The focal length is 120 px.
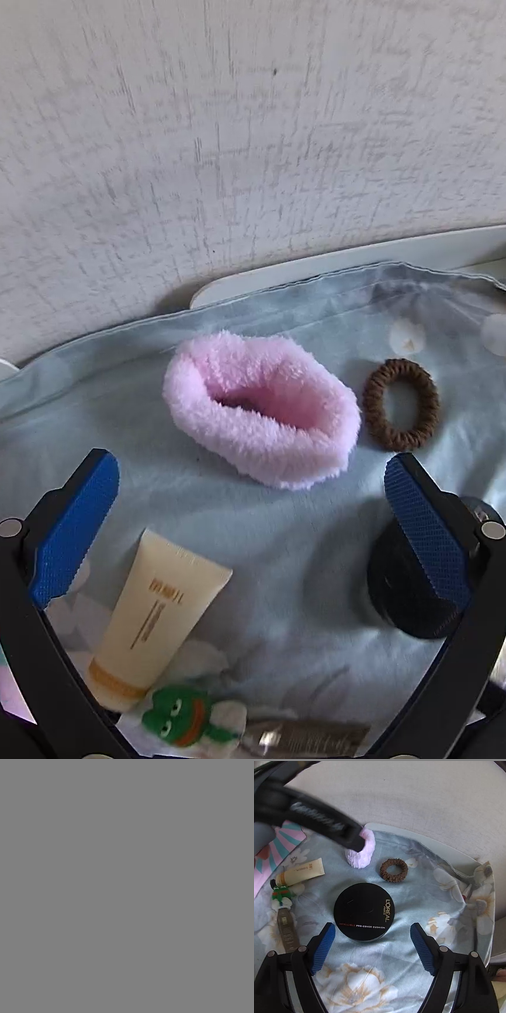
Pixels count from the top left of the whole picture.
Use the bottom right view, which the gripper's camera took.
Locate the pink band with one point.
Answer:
(361, 854)

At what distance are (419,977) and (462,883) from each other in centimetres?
17.8

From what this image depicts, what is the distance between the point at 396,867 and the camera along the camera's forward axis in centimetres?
20.1

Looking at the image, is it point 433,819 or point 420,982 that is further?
point 433,819

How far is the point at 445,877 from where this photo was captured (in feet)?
0.570

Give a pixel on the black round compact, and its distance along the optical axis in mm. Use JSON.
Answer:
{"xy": [364, 912], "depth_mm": 134}

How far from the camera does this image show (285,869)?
19.6 centimetres

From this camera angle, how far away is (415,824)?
0.611 ft

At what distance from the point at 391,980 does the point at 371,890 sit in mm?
121

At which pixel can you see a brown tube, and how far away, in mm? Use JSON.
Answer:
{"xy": [288, 931], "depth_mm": 126}

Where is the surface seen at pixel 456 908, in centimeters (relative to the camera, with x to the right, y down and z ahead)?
(11.5, 2.9, 14.8)

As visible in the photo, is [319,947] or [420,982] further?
[420,982]

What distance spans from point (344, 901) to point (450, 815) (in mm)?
208

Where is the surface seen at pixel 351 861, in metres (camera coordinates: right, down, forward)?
(-0.047, -0.043, 0.189)

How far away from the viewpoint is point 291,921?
0.454 feet

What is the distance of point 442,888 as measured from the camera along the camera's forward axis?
169 millimetres

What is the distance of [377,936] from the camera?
12.2 centimetres

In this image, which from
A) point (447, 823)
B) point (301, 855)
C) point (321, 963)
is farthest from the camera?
point (301, 855)

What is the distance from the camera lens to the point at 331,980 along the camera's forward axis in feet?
0.355

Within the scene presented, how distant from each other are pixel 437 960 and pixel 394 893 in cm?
12.2
